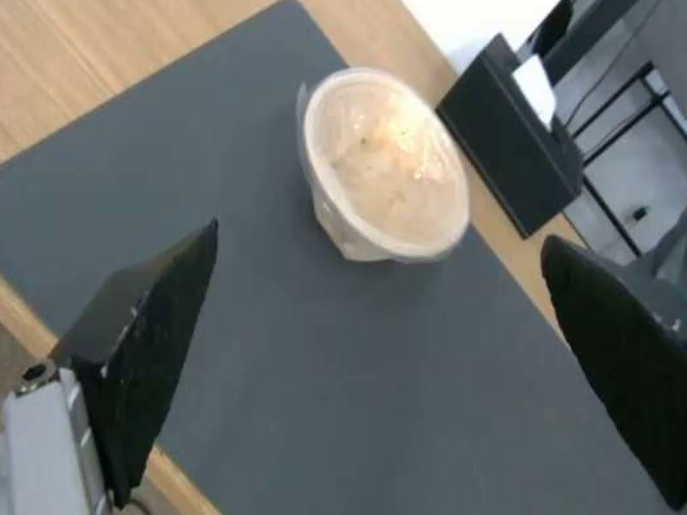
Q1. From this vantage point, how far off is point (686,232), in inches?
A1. That's 49.1 in.

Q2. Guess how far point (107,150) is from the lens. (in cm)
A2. It's 30.4 cm away.

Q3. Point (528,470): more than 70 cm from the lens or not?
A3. No

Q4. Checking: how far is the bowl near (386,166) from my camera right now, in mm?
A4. 437 mm from the camera.

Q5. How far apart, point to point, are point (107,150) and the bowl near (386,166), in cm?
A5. That's roughly 25.3 cm.

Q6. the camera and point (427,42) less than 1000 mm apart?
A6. Yes

